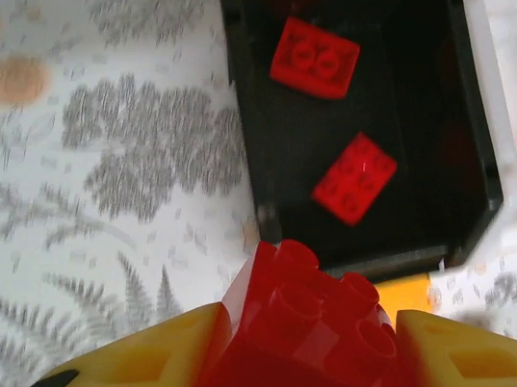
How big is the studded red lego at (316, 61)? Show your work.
Physical size: about 4.8 cm
Edge pixels: (278, 46), (352, 76)
Size in pixels = sqrt((352 - 278)^2 + (76 - 46)^2) = 80 px
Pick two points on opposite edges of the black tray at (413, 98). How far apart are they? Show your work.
Physical size: about 11.9 cm
Edge pixels: (242, 129), (477, 85)
Size in pixels = sqrt((477 - 242)^2 + (129 - 85)^2) = 239 px
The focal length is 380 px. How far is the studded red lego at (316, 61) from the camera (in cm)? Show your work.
Distance = focal length * physical size / size in pixels = 380 * 4.8 / 80 = 22.8 cm
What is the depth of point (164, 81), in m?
0.237
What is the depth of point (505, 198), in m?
0.186
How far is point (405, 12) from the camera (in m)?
0.225
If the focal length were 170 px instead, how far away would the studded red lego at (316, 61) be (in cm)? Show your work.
Distance = focal length * physical size / size in pixels = 170 * 4.8 / 80 = 10.2 cm
